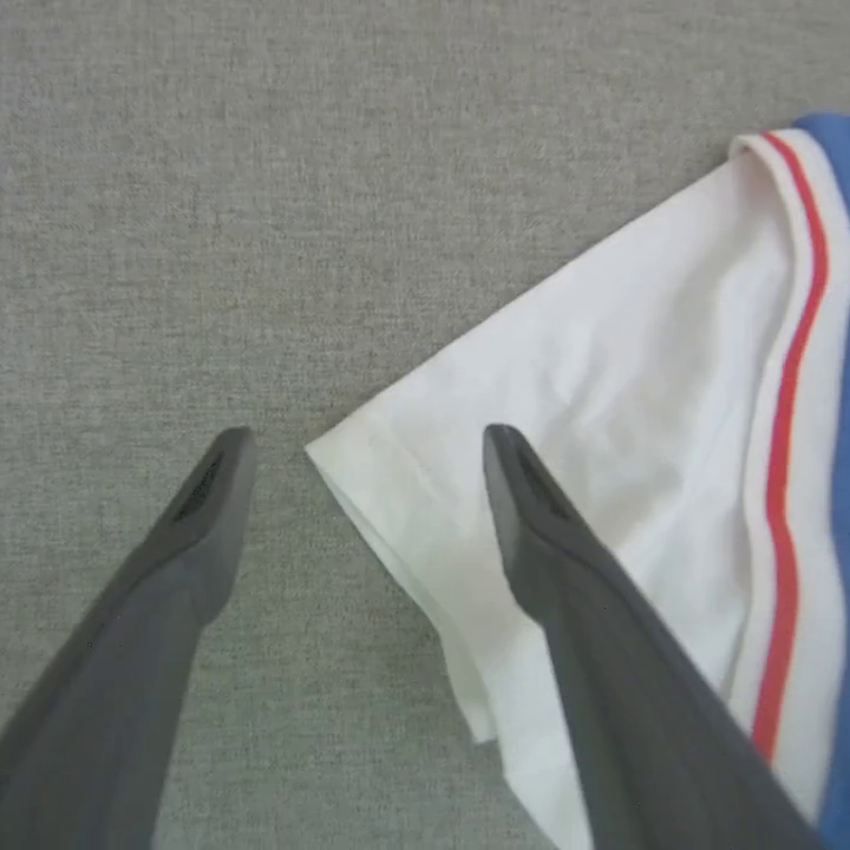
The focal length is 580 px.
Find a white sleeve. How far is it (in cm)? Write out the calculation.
Pixel: (614, 364)
Edge pixels: (517, 300), (742, 630)
Apparent size = sqrt((742 - 517)^2 + (630 - 300)^2) = 399 px
Real size: about 9.1 cm
Distance = focal length * real size / apparent size = 580 * 9.1 / 399 = 13.2 cm
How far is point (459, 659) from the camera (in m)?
0.135
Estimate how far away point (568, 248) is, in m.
0.137
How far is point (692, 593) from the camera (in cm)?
13.1
